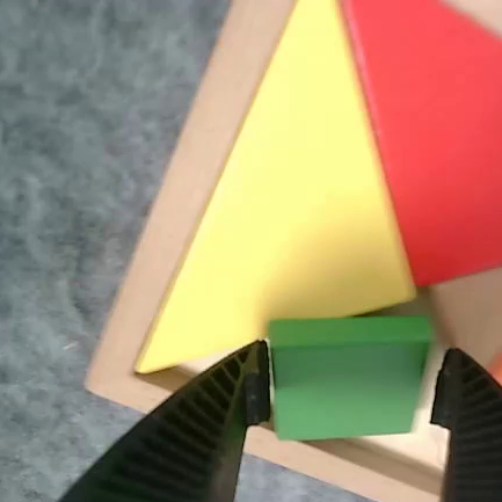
distance camera the green square
Tell me briefly.

Approximately 13.0cm.

Find the true width of the green square. Tell me briefly.

About 3.8cm, judging by the image.

If you stretched a string from the wooden tray at (189, 197) straight to the yellow triangle at (297, 222), how long would it be? Tell me briefly.

roughly 2.4cm

Depth to the wooden tray, please. Tell me briefly.

Roughly 11.4cm.

Roughly how far is the red triangle at (493, 129) from the green square at (348, 388) in the actual scene? Tell me briefly.

That's roughly 6.9cm.

